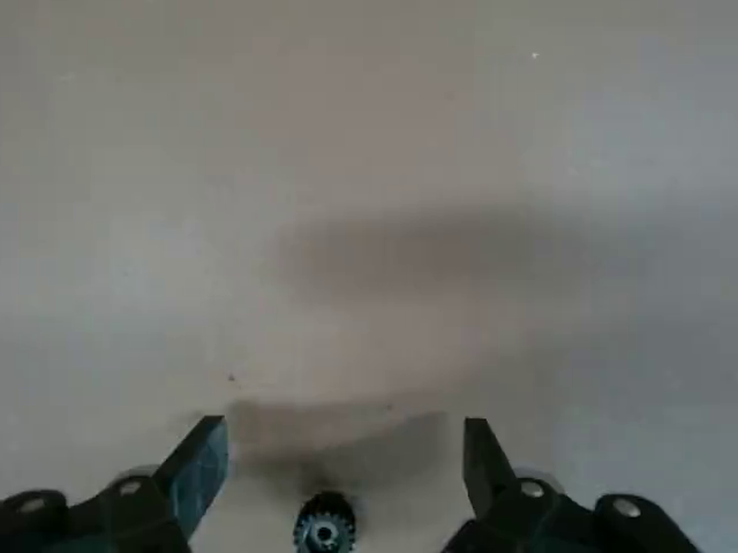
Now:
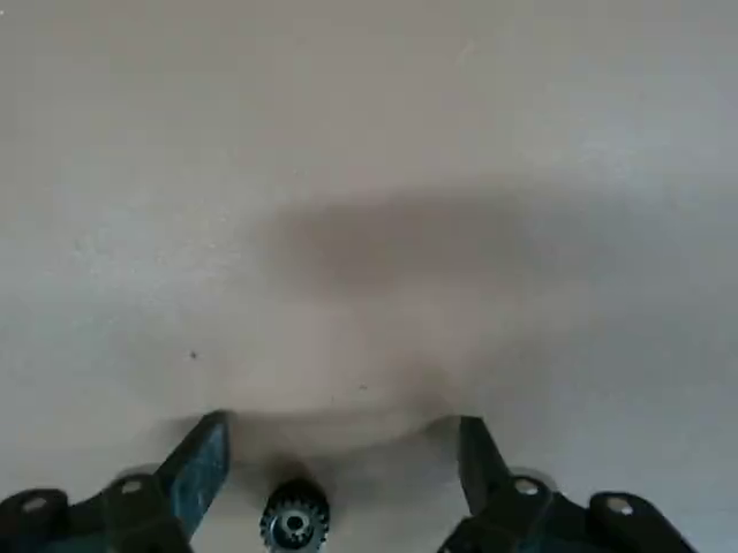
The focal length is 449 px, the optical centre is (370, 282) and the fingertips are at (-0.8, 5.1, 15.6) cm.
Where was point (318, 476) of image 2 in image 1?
[344, 488]
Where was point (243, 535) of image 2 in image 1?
[277, 543]
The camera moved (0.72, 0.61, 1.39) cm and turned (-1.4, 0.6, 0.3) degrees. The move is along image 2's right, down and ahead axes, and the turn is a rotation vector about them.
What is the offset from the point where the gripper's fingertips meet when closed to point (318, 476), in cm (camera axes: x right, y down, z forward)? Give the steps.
Same point in image 1: (344, 488)
Lens distortion: small
With the camera's turn undone = (344, 488) rotated by (1.4, -0.6, -0.3) degrees = (341, 475)
Shift in x = 341 − 318 = 23 px
Pixels from centre = 341 − 370 = -29 px
Depth = (focal length × move right − pixels from centre × move ahead) ÷ shift = (449 × 0.72 − (-29) × 1.39) ÷ 23 = (323.28 − (-40.31)) ÷ 23 = 363.59 ÷ 23 = 15.8 cm
Right of the camera = (x − centre x) × depth ÷ focal length = (318 − 370) × 15.8 ÷ 449 = -1.8 cm
Down from the camera = (y − centre y) × depth ÷ focal length = (476 − 282) × 15.8 ÷ 449 = 6.8 cm
Offset = (right, down, depth) − fingertips = (-1.8, 6.8, 15.8) − (-0.8, 5.1, 15.6) = (-1.0, 1.7, 0.2) cm
Between the fingers? no
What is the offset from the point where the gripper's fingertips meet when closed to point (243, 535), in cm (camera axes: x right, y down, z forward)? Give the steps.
Same point in image 1: (277, 543)
Lens distortion: small
With the camera's turn undone = (277, 543) rotated by (1.4, -0.6, -0.3) degrees = (275, 530)
Shift in x = 275 − 243 = 32 px
Pixels from centre = 275 − 370 = -95 px
Depth = (focal length × move right − pixels from centre × move ahead) ÷ shift = (449 × 0.72 − (-95) × 1.39) ÷ 32 = (323.28 − (-132.05)) ÷ 32 = 455.33 ÷ 32 = 14.2 cm
Right of the camera = (x − centre x) × depth ÷ focal length = (243 − 370) × 14.2 ÷ 449 = -4.0 cm
Down from the camera = (y − centre y) × depth ÷ focal length = (535 − 282) × 14.2 ÷ 449 = 8.0 cm
Offset = (right, down, depth) − fingertips = (-4.0, 8.0, 14.2) − (-0.8, 5.1, 15.6) = (-3.2, 2.9, -1.4) cm
Between the fingers? no
